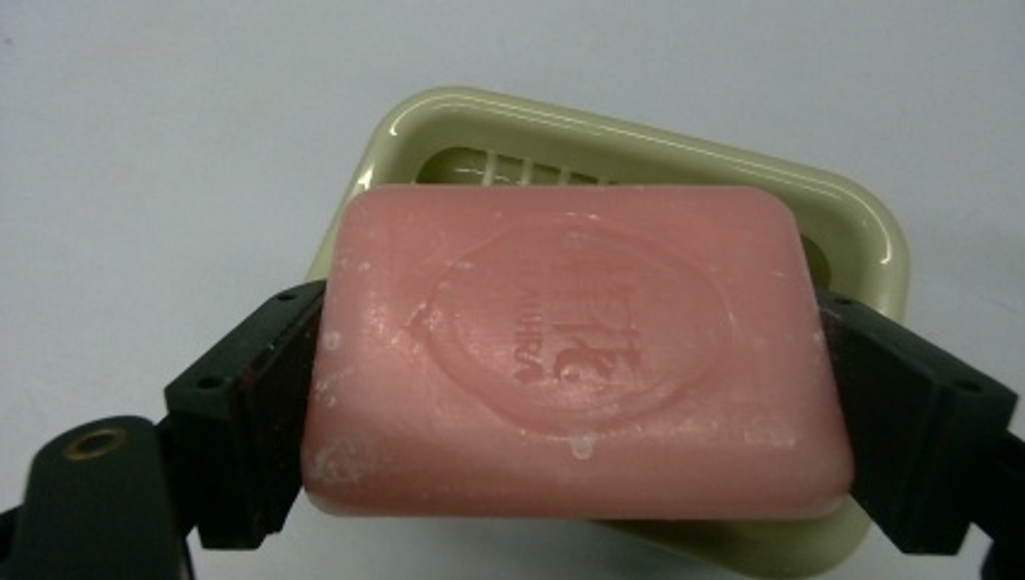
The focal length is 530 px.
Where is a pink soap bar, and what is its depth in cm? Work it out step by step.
Pixel: (574, 370)
Edge pixels: (320, 352), (825, 352)
Size in the image = 825 - 320 = 505 px
True size: about 7.1 cm
Distance from the camera = focal length * true size / size in the image = 530 * 7.1 / 505 = 7.5 cm
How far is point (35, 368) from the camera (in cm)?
15.2
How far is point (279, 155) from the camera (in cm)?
16.6
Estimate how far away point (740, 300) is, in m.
0.075
